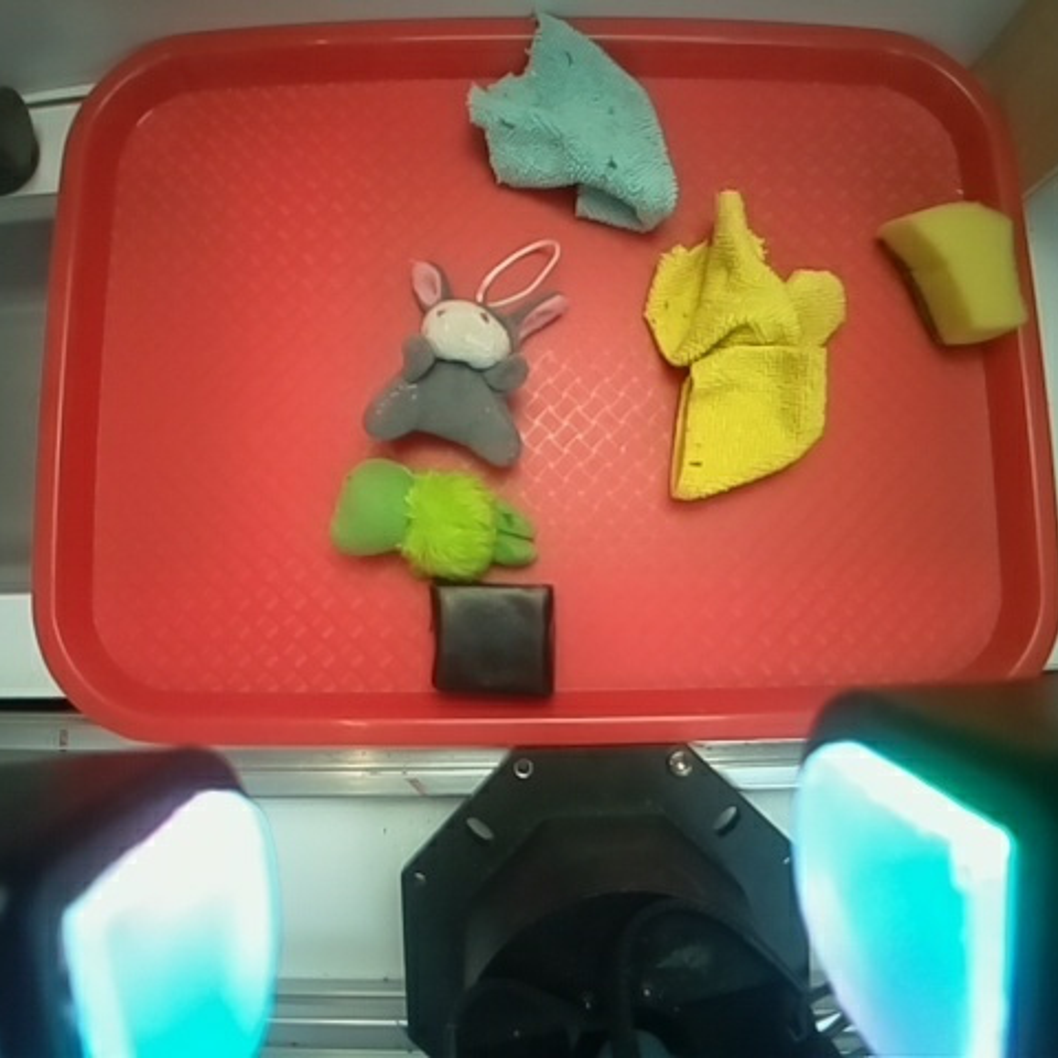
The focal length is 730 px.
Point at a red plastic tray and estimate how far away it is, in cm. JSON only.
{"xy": [117, 640], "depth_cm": 27.4}
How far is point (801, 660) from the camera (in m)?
0.275
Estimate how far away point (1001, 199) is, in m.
0.279
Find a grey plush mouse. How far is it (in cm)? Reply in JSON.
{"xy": [457, 366], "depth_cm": 25.0}
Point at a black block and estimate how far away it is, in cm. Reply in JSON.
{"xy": [490, 640], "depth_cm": 26.0}
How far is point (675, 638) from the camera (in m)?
0.275
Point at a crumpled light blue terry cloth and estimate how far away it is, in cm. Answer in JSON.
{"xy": [583, 131], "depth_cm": 26.8}
